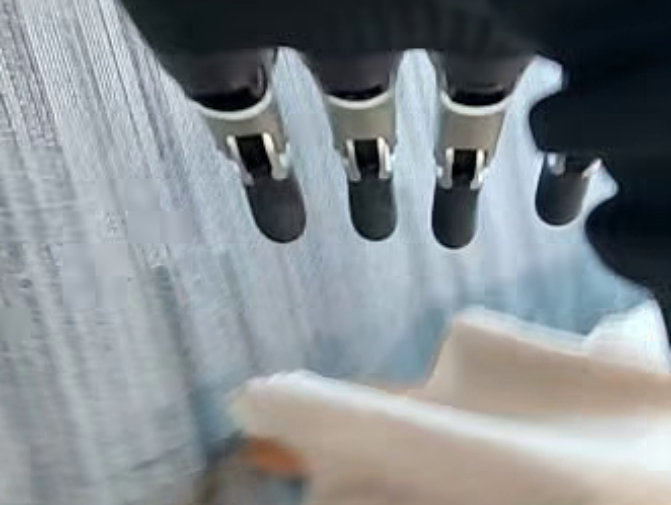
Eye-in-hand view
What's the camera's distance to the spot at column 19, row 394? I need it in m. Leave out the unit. 0.548
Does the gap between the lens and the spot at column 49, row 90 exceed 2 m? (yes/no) No
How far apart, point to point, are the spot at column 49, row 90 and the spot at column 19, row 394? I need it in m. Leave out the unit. 0.278
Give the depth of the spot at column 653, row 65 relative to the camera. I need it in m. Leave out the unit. 0.059
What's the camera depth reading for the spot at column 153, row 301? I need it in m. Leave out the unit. 0.617
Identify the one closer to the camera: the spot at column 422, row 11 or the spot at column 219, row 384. spot at column 422, row 11
